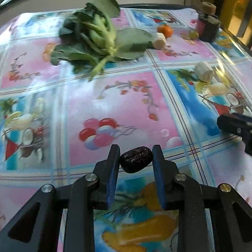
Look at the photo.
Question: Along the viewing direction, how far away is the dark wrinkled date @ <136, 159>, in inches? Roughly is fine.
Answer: It's about 4 inches away.

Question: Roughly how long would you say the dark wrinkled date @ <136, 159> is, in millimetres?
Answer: About 26 millimetres.

